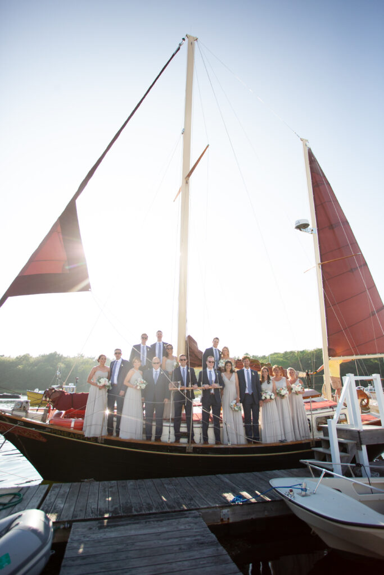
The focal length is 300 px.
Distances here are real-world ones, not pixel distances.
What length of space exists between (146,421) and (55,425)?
1.86m

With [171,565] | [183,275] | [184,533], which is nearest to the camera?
[171,565]

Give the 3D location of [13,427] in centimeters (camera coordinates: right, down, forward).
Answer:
(-353, 276, 594)

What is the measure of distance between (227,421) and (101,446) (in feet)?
8.80

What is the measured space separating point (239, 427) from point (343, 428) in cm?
212

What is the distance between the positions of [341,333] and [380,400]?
24.7 ft

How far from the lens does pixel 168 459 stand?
5.98 metres

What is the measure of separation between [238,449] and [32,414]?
15.8 ft

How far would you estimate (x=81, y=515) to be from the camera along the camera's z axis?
158 inches

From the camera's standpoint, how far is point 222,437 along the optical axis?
6.56 meters

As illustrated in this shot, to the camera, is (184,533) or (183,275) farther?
(183,275)

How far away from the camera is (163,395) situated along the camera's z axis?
21.9 ft

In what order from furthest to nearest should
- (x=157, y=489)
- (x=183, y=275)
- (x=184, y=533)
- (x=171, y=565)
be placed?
(x=183, y=275) → (x=157, y=489) → (x=184, y=533) → (x=171, y=565)

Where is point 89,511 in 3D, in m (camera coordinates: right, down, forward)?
(-1.41, 3.10, 4.14)

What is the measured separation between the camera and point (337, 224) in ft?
49.6

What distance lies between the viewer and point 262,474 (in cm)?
601

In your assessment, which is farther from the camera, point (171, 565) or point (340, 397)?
point (340, 397)

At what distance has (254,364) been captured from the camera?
30.9 feet

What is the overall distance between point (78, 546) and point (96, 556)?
326 millimetres

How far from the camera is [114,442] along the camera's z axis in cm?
591

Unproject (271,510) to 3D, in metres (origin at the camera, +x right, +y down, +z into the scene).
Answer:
(1.27, 3.54, 4.77)

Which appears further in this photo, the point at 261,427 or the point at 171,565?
the point at 261,427

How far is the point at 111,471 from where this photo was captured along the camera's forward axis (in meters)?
6.02
